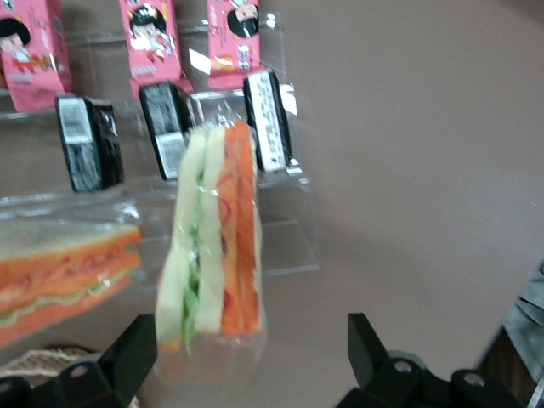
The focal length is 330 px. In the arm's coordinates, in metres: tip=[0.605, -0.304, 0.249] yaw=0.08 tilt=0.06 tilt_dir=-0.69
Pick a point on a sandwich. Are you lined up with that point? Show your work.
Sandwich: at (213, 246)
Where the gripper would land: (255, 301)
Offset right in the picture ≈ -0.023 m
Offset up in the picture ≈ 0.025 m
Picture right, in the arm's axes = (cos(yaw), sin(yaw)) = (cos(0.08), sin(0.08)) = (0.997, 0.080)
Picture up, in the arm's axes = (-sin(yaw), cos(yaw)) = (-0.080, 0.997)
Move = offset right × picture right + offset up × picture up = -0.023 × (0.997, 0.080) + 0.025 × (-0.080, 0.997) = (-0.025, 0.023) m
Goal = tip + move = (0.605, -0.304) + (-0.025, 0.023) = (0.580, -0.281) m
Distance to move = √((-0.025)² + 0.023²) = 0.034 m
Lined up (within 0.02 m)? 0.034 ≥ 0.02, so no
